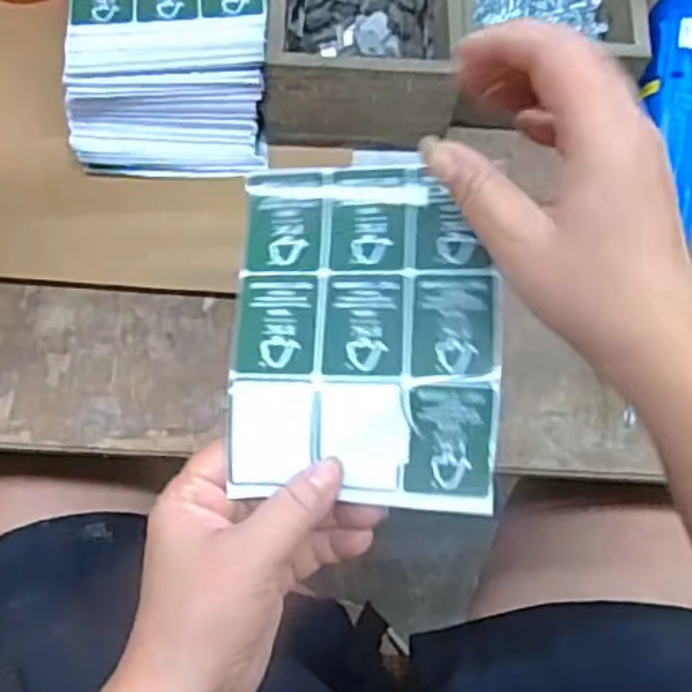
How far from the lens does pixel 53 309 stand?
0.427m

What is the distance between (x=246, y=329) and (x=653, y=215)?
151mm

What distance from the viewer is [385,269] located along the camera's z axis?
12.75 inches

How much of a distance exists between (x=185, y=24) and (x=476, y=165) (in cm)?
22.0

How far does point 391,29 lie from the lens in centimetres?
47.9

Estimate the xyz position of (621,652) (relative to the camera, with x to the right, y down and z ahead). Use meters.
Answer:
(0.145, 0.165, 0.434)

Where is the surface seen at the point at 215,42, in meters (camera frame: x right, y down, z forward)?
(-0.072, -0.160, 0.433)

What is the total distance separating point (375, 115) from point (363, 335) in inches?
6.96

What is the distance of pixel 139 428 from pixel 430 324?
17.0 cm

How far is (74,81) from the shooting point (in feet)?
1.392

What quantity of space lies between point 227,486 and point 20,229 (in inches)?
8.48

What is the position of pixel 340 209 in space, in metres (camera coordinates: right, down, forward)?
(-0.004, -0.055, 0.334)

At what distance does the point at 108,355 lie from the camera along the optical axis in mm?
417

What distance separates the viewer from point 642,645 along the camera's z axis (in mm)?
430

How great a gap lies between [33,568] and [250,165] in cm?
26.0

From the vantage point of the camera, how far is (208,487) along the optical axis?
30.4 centimetres

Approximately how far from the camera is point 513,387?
1.415ft

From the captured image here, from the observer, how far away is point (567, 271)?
10.28 inches
